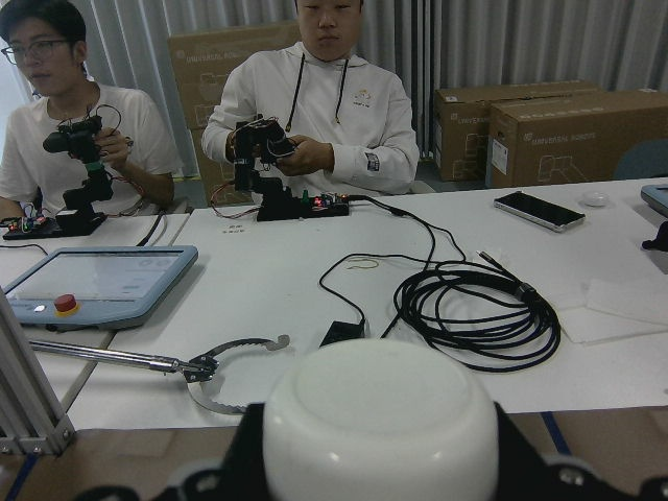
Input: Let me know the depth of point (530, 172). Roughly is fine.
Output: ~248 cm
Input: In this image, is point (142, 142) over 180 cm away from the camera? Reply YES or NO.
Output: NO
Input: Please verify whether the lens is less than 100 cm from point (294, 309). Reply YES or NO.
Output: YES
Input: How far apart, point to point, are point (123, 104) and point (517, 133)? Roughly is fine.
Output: ~182 cm
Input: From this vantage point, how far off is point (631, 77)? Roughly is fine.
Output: ~306 cm
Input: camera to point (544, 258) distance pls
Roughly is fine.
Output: ~81 cm
